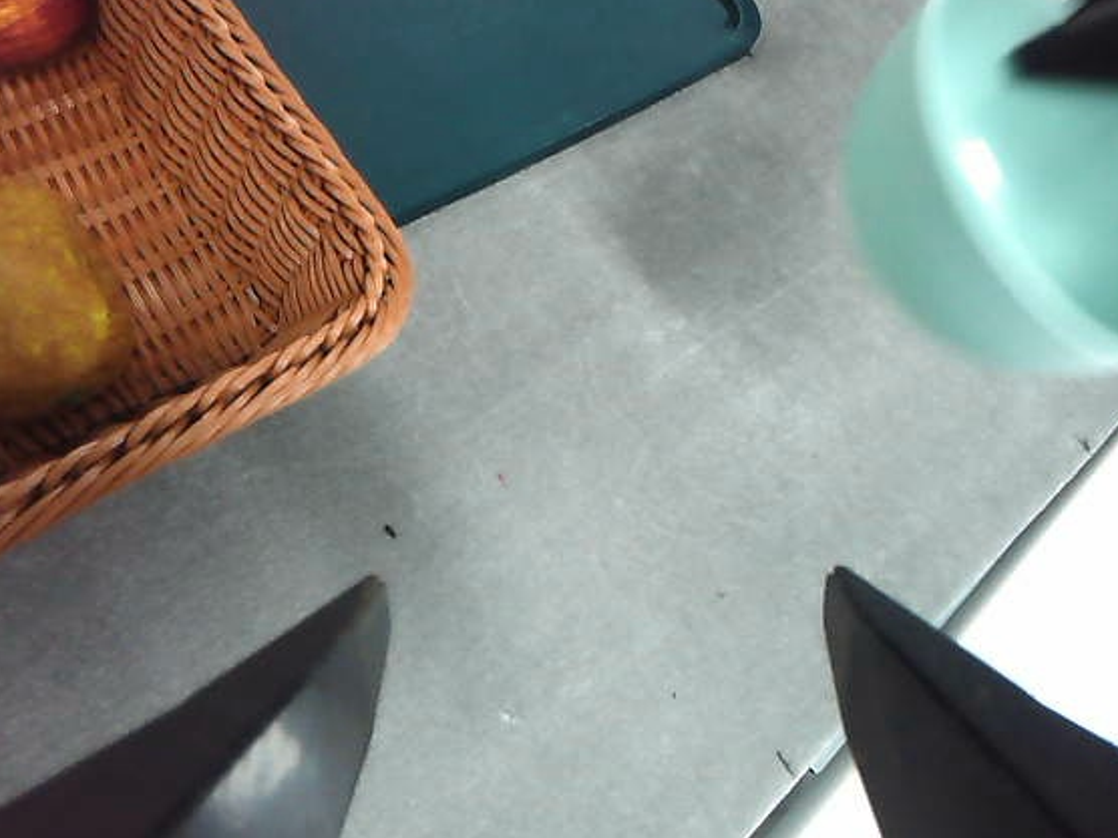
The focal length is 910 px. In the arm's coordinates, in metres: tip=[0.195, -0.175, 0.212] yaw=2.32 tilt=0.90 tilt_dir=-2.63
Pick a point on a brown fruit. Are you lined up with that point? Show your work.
Brown fruit: pixel (23, 298)
Going straight down, the gripper lands at: (441, 763)
Gap right in the picture ≈ -0.128 m
Gap up in the picture ≈ 0.103 m
Picture right, in the arm's axes = (cos(yaw), sin(yaw)) = (cos(2.32), sin(2.32)) = (-0.681, 0.732)
Picture up, in the arm's axes = (-sin(yaw), cos(yaw)) = (-0.732, -0.681)
Move = gap right × picture right + gap up × picture up = -0.128 × (-0.681, 0.732) + 0.103 × (-0.732, -0.681) = (0.012, -0.164) m
Goal = tip + move = (0.195, -0.175) + (0.012, -0.164) = (0.207, -0.339) m
Length of the move = √(0.012² + (-0.164)²) = 0.164 m
Lined up (within 0.02 m)? 0.164 ≥ 0.02, so no
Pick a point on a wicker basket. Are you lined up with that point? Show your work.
Wicker basket: pixel (256, 197)
Going straight down, the gripper lands at: (441, 763)
Gap right in the picture ≈ -0.082 m
Gap up in the picture ≈ 0.163 m
Picture right, in the arm's axes = (cos(yaw), sin(yaw)) = (cos(2.32), sin(2.32)) = (-0.681, 0.732)
Picture up, in the arm's axes = (-sin(yaw), cos(yaw)) = (-0.732, -0.681)
Move = gap right × picture right + gap up × picture up = -0.082 × (-0.681, 0.732) + 0.163 × (-0.732, -0.681) = (-0.063, -0.171) m
Goal = tip + move = (0.195, -0.175) + (-0.063, -0.171) = (0.132, -0.346) m
Length of the move = √((-0.063)² + (-0.171)²) = 0.182 m
Lined up (within 0.02 m)? 0.182 ≥ 0.02, so no
